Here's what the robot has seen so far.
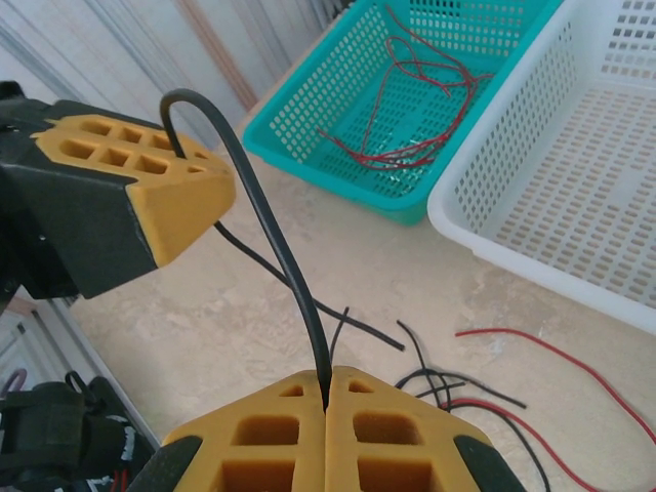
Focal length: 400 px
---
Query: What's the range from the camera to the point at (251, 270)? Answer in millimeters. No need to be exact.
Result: 540 mm
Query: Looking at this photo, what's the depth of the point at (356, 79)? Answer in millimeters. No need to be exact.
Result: 606 mm
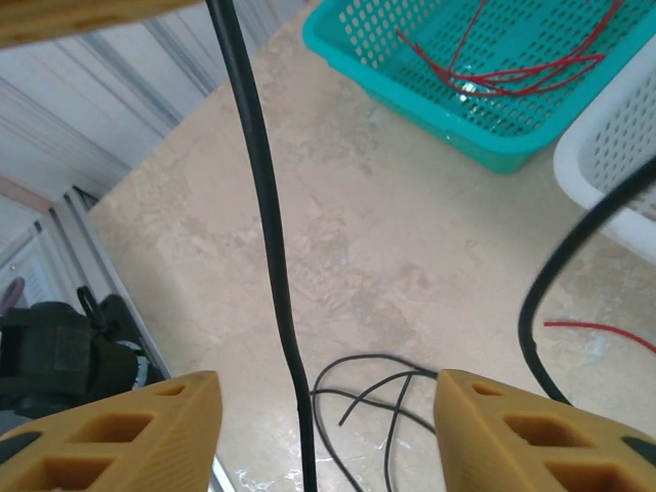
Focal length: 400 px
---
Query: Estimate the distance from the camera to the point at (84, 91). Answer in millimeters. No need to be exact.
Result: 530 mm
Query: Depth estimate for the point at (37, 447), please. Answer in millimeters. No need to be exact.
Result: 61 mm
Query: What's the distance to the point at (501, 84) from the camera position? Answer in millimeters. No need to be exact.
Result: 411 mm
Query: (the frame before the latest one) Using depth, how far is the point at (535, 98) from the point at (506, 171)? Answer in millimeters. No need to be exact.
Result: 87 mm
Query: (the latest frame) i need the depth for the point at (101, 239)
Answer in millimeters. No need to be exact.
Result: 538 mm
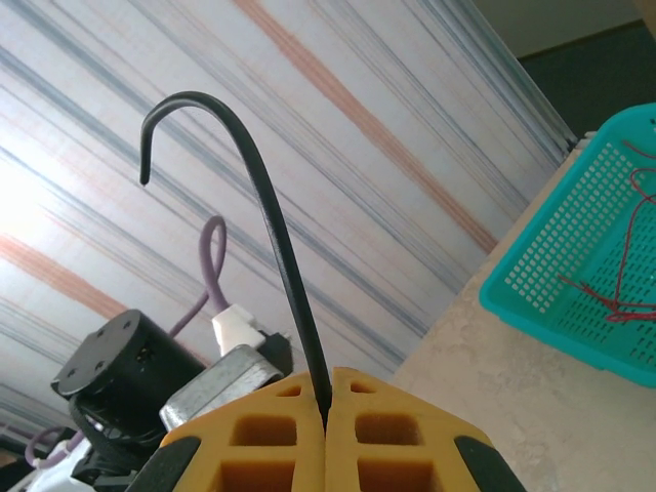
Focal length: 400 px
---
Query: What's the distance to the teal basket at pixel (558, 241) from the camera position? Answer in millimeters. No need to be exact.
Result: 568 mm
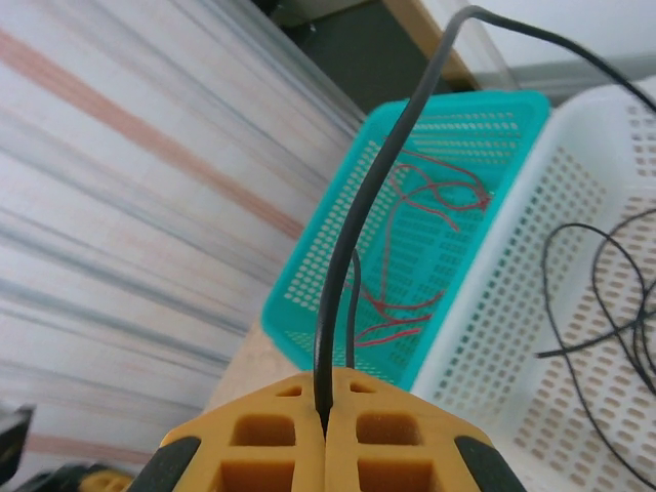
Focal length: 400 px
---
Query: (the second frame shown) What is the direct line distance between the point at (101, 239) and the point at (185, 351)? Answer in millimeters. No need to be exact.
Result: 221 mm
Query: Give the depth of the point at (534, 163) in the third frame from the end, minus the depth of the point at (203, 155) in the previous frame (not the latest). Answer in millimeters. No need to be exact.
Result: -283 mm
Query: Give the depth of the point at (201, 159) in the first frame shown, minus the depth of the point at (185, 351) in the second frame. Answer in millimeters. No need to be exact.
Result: -272 mm
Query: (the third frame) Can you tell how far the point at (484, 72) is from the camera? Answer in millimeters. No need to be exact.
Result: 749 mm
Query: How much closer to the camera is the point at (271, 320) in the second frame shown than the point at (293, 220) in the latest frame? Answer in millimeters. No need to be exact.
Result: 403 mm
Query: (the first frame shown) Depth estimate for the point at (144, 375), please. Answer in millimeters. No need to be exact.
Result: 519 mm
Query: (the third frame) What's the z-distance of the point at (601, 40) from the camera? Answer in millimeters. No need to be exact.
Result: 2510 mm
